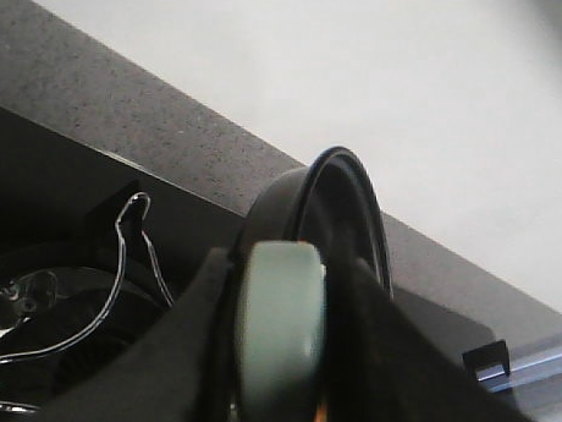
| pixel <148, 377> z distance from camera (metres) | 0.074 |
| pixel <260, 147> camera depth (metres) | 0.571 |
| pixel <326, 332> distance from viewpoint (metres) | 0.112 |
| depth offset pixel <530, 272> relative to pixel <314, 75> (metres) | 0.415 |
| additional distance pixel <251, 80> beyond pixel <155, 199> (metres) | 0.067 |
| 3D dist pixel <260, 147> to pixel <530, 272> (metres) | 0.545 |
